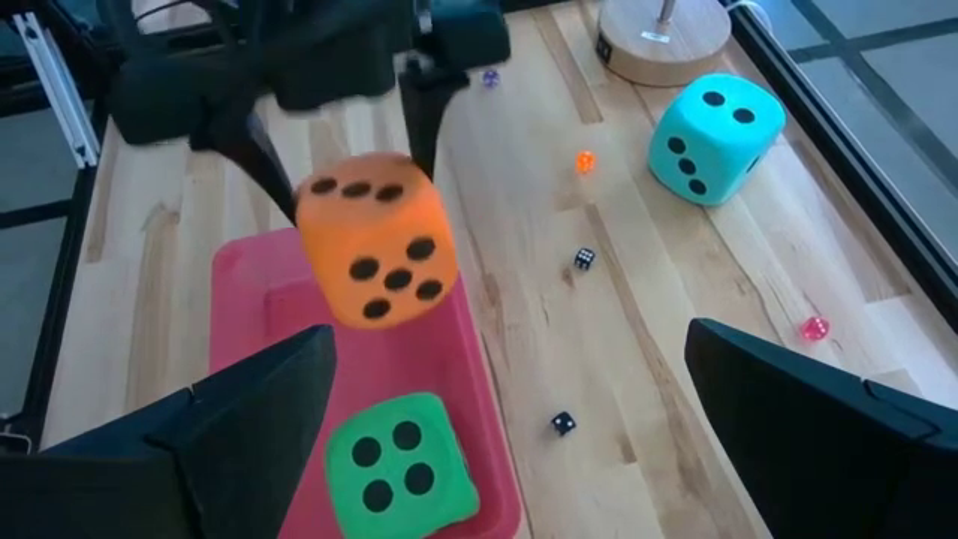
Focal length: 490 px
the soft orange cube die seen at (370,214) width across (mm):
77
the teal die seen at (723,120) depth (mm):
393
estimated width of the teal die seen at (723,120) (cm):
8.3
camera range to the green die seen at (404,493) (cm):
27.7
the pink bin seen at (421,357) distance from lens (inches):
15.7
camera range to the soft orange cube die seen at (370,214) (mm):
258
